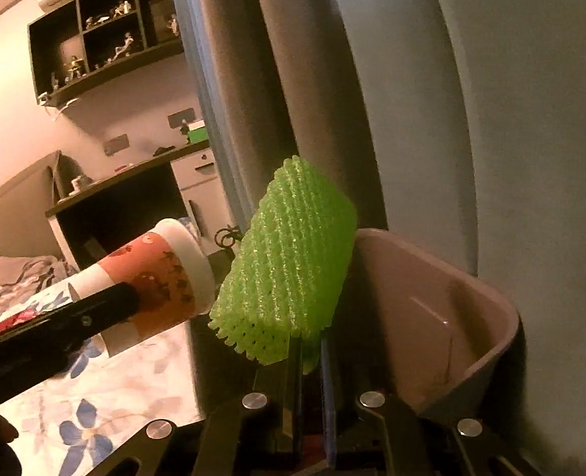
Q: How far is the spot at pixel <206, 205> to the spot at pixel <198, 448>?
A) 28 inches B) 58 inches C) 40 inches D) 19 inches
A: B
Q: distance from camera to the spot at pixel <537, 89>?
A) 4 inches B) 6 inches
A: A
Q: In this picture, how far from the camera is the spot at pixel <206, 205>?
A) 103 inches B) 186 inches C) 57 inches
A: C
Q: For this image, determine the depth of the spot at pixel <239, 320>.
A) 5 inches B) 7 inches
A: A
